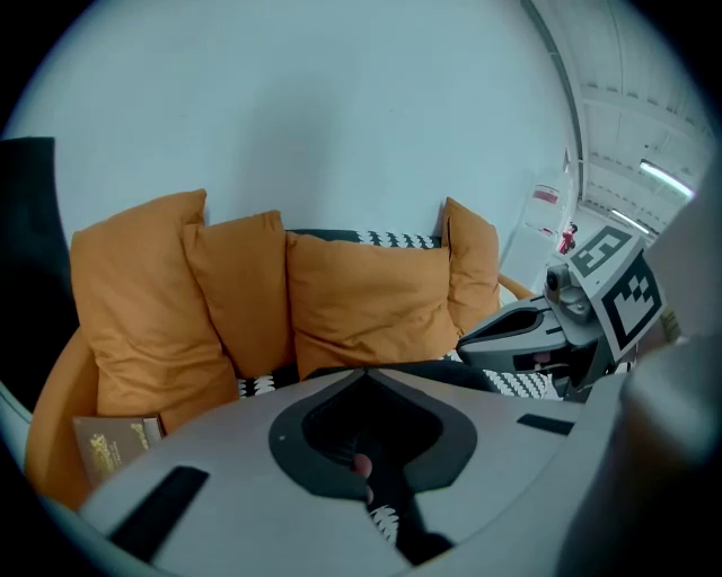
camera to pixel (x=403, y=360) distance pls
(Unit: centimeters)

~36.8 centimeters

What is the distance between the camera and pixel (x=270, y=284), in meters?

~0.295 meters

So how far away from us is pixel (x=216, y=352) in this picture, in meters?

~0.259 meters

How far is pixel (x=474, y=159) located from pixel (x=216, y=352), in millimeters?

~1033 millimeters

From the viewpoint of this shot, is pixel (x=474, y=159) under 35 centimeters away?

No

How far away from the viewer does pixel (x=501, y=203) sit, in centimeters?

~75.6 centimeters

